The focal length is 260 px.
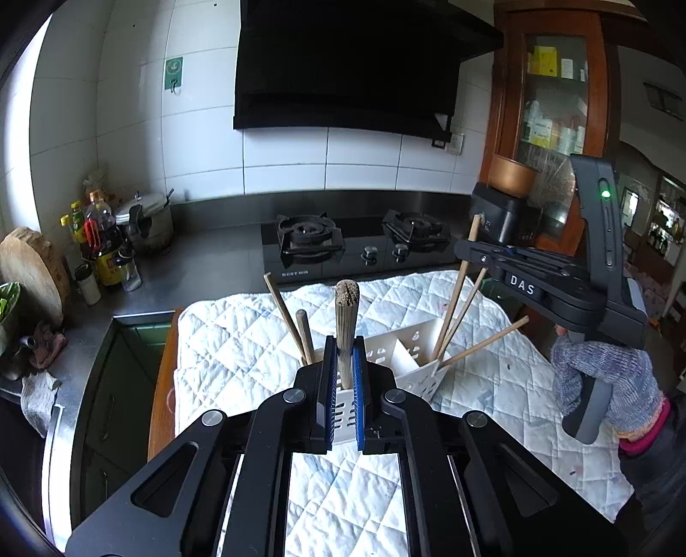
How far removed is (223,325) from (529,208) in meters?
1.097

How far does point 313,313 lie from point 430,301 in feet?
0.907

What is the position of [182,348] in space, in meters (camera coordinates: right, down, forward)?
(-0.314, 0.137, 0.425)

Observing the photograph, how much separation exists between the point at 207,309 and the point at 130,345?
1.046 feet

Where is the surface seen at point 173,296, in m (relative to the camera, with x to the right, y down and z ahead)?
(-0.448, 0.050, 0.580)

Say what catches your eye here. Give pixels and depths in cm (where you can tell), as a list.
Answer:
- thick wooden stick (346, 317)
- white slotted plastic utensil caddy (407, 356): 30.9 cm

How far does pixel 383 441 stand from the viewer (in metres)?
0.067

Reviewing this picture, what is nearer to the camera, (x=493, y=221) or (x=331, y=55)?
(x=331, y=55)

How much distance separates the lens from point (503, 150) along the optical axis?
1.072 meters

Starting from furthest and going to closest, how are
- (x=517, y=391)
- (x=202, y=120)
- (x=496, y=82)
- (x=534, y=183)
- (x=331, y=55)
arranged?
1. (x=496, y=82)
2. (x=534, y=183)
3. (x=202, y=120)
4. (x=331, y=55)
5. (x=517, y=391)

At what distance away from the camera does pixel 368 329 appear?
518 millimetres

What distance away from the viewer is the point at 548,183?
911 millimetres

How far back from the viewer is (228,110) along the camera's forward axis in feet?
2.478

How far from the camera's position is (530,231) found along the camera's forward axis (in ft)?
2.944

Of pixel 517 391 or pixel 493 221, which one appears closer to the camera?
pixel 517 391

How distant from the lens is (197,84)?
65.3 cm

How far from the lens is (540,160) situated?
0.916m

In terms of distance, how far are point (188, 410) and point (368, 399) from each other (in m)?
0.387
